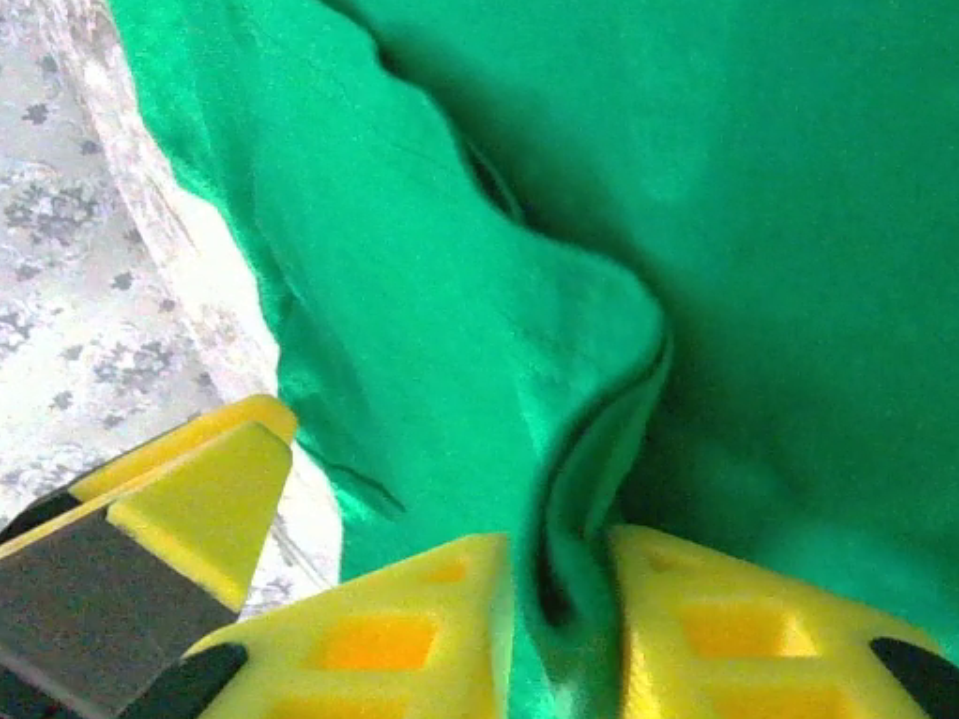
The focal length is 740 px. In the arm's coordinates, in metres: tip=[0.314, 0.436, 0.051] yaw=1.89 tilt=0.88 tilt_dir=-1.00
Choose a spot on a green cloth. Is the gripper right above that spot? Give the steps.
Green cloth: pixel (792, 303)
Spot straight below the gripper: (704, 448)
Gap right in the image ≈ 0.008 m
Gap up in the image ≈ 0.031 m
Image right, in the arm's axes = (cos(yaw), sin(yaw)) = (cos(1.89), sin(1.89)) = (-0.314, 0.949)
Image up, in the arm's axes = (-sin(yaw), cos(yaw)) = (-0.949, -0.314)
Move = gap right × image right + gap up × image up = 0.008 × (-0.314, 0.949) + 0.031 × (-0.949, -0.314) = (-0.032, -0.002) m
New position = tip + move = (0.314, 0.436) + (-0.032, -0.002) = (0.282, 0.434) m
Length of the move = √((-0.032)² + (-0.002)²) = 0.032 m
Lined up (within 0.02 m)? 0.032 ≥ 0.02, so no
